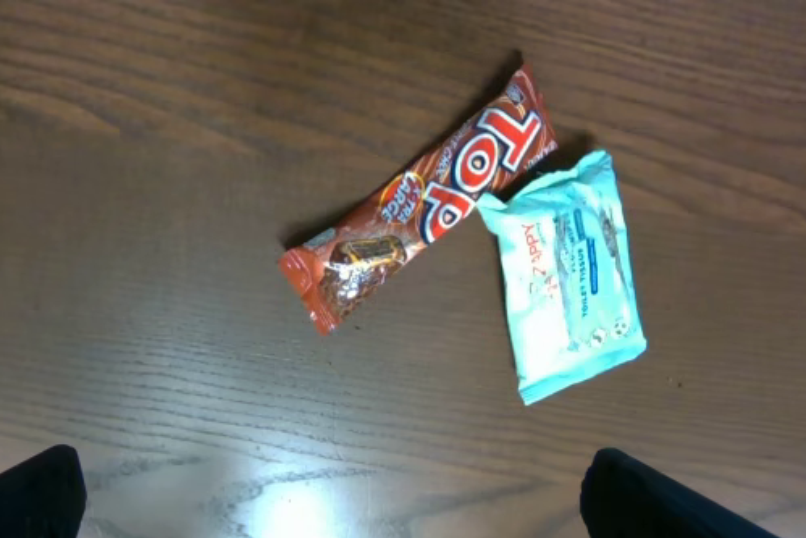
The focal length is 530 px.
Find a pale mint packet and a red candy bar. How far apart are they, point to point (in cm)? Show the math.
Pale mint packet: at (558, 226), depth ~ 27.9 cm
Red candy bar: at (335, 269), depth ~ 28.3 cm
Difference across the image ~ 12.1 cm
Depth difference = 28.3 - 27.9 = 0.4 cm
Straight-line distance = sqrt(difference across the image**2 + depth difference**2) = sqrt(12.1**2 + 0.4**2) = 12.1 cm
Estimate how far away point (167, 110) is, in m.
0.285
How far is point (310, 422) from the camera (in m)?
0.319
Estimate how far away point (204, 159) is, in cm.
29.1
